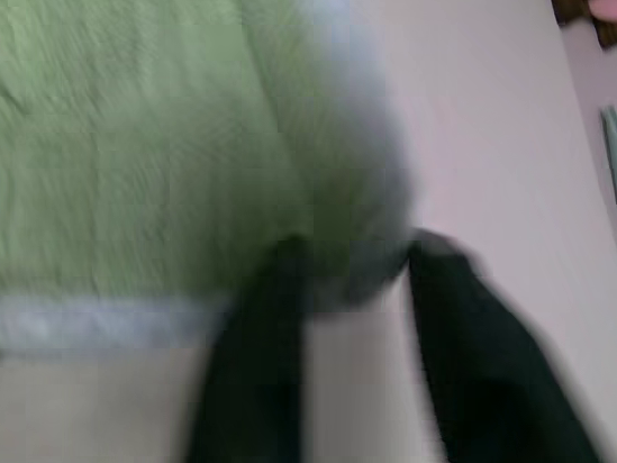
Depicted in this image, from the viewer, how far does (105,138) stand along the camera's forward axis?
9.4 centimetres

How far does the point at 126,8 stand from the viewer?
100 millimetres

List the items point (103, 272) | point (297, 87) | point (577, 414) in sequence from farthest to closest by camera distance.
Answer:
1. point (297, 87)
2. point (103, 272)
3. point (577, 414)

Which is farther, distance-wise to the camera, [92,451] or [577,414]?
[92,451]

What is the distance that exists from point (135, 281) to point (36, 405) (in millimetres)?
31

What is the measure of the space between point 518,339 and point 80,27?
0.107 meters

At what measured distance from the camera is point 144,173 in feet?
0.303

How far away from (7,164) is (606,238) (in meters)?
0.373

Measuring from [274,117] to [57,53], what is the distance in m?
0.051

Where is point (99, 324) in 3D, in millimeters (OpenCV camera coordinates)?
(-39, 17, 83)

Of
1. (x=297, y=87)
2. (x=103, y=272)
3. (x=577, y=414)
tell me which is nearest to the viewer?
(x=577, y=414)

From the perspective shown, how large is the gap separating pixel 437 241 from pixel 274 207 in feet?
0.127

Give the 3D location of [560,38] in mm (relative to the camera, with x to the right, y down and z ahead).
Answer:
(211, -161, 364)

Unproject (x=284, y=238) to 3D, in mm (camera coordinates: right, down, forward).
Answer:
(-5, 2, 104)

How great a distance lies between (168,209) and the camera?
9.3cm

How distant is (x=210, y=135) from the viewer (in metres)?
0.104

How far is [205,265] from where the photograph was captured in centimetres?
9.5

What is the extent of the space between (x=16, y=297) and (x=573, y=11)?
45.1 cm

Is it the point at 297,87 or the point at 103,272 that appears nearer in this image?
the point at 103,272

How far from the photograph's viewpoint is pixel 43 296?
78 millimetres

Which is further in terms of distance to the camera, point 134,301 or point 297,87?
point 297,87

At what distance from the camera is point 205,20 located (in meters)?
0.111

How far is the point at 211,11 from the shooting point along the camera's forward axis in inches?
4.44
